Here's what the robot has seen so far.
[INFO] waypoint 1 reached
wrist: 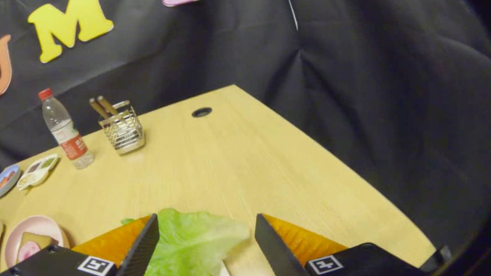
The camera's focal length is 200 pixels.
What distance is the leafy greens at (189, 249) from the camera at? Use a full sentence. The estimated depth of the leafy greens at (189, 249) from the camera is 16.1 centimetres.
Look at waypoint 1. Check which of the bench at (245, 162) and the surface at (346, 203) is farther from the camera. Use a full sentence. Of the bench at (245, 162) and the surface at (346, 203), the more remote from the camera is the bench at (245, 162).
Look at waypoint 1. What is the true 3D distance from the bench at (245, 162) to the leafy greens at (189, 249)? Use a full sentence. The actual distance between the bench at (245, 162) and the leafy greens at (189, 249) is close to 17.2 centimetres.
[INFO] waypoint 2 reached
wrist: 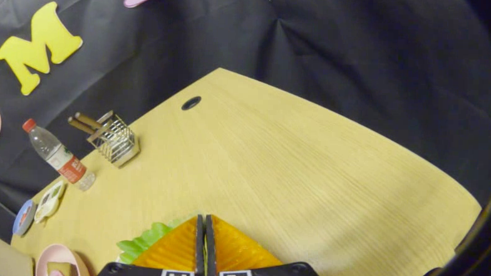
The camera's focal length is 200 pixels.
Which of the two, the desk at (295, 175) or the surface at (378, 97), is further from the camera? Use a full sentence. Between the desk at (295, 175) and the surface at (378, 97), the object deeper in the scene is the surface at (378, 97).
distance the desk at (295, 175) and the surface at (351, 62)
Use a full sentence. Between the desk at (295, 175) and the surface at (351, 62), the distance is 55.4 centimetres.
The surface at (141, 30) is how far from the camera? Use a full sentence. The surface at (141, 30) appears at a camera distance of 53.1 centimetres.
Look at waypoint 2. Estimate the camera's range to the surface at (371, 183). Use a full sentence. The surface at (371, 183) appears at a camera distance of 15.1 centimetres.
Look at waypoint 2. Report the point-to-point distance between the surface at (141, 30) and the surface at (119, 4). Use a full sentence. The distance separating the surface at (141, 30) and the surface at (119, 4) is roughly 15.8 centimetres.
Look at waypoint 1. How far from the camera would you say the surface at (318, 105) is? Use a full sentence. The scene depth at the surface at (318, 105) is 81.2 centimetres.
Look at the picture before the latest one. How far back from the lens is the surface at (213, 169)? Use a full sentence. The camera is separated from the surface at (213, 169) by 30.3 centimetres.
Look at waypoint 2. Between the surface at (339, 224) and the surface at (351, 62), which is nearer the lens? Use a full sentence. Of the two, the surface at (351, 62) and the surface at (339, 224), the one nearest the camera is the surface at (339, 224).
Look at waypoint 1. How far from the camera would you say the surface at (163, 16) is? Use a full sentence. The camera sees the surface at (163, 16) at a depth of 55.7 centimetres.
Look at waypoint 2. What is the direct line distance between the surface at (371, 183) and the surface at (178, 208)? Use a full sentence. The segment joining the surface at (371, 183) and the surface at (178, 208) has a length of 21.4 centimetres.
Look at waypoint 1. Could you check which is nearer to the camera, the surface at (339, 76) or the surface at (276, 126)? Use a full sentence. When the surface at (339, 76) and the surface at (276, 126) are compared by distance to the camera, the closer is the surface at (276, 126).
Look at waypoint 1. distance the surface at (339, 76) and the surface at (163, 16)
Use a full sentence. The estimated distance from the surface at (163, 16) to the surface at (339, 76) is 68.0 centimetres.
